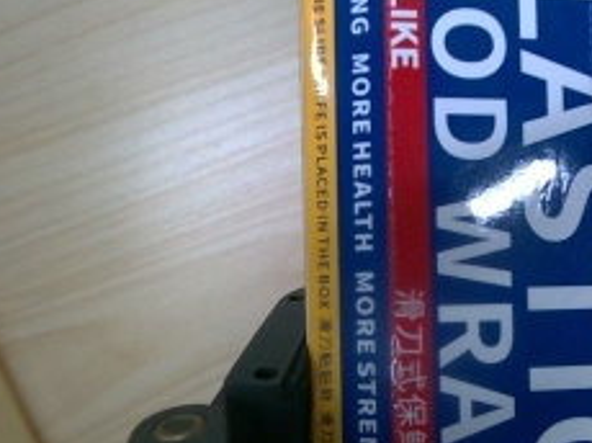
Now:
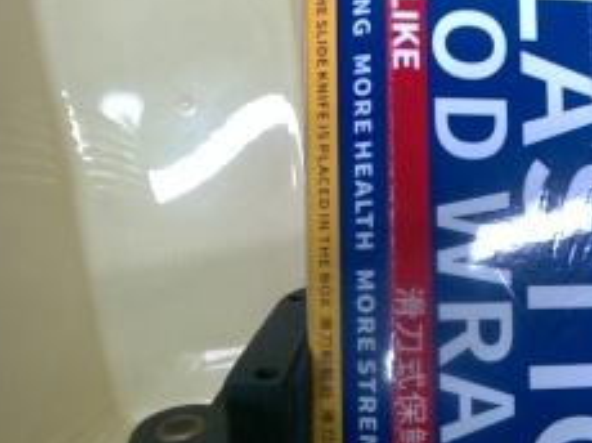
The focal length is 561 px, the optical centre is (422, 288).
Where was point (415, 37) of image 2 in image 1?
moved
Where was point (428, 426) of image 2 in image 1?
moved
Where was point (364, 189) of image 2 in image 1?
moved
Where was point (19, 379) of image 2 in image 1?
out of view
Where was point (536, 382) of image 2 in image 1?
moved
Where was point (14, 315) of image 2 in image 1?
out of view
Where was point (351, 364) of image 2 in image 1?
moved
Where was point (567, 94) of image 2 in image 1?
moved
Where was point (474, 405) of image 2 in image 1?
moved
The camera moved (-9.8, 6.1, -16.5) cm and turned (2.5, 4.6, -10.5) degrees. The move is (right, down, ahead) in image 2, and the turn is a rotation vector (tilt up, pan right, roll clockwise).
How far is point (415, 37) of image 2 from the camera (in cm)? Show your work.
Match in image 1: it moved, so can't triangulate
Depth by eye ≈ 8.1 cm
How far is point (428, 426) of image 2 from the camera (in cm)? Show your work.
Match in image 1: it moved, so can't triangulate
Depth by eye ≈ 7.8 cm
